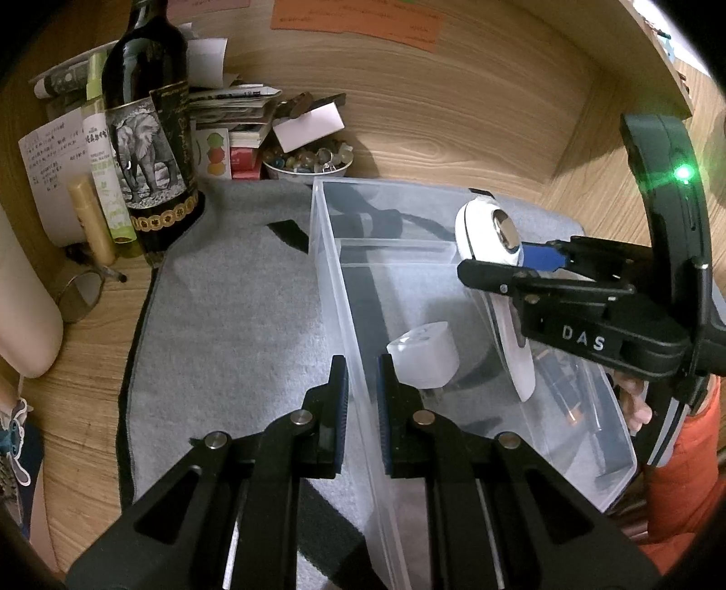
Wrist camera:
Input: Tell me the distance from the viewpoint to the dark wine bottle. Use a full sentence.
Output: Looking through the camera, the dark wine bottle is about 4.9 in away.
Input: is there a grey mat here
(Y/N)
Output: Y
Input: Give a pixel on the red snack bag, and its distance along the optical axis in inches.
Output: No red snack bag in view, so I can't say.
